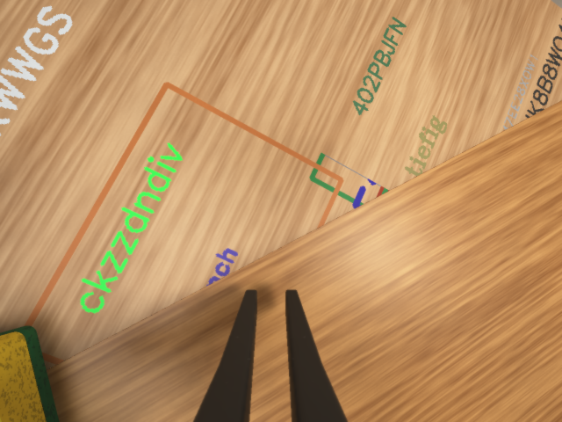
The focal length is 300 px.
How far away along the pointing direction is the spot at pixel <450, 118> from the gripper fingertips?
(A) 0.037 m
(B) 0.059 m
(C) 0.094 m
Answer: B
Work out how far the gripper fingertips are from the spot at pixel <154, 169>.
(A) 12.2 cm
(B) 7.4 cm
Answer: B
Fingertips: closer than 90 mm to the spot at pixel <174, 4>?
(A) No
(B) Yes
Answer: A
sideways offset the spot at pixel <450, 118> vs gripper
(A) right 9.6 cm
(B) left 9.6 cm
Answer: A
